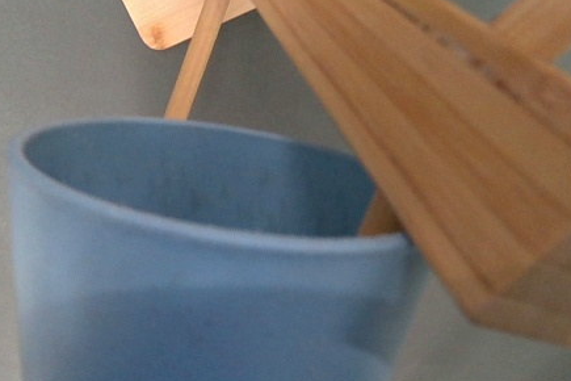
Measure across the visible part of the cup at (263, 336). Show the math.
Physical size ≈ 7.3 cm
Opposite edges: (21, 336), (402, 336)
Size in pixels = 402 − 21 = 381 px
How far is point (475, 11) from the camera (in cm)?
38.9
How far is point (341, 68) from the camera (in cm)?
10.6
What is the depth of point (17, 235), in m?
0.09
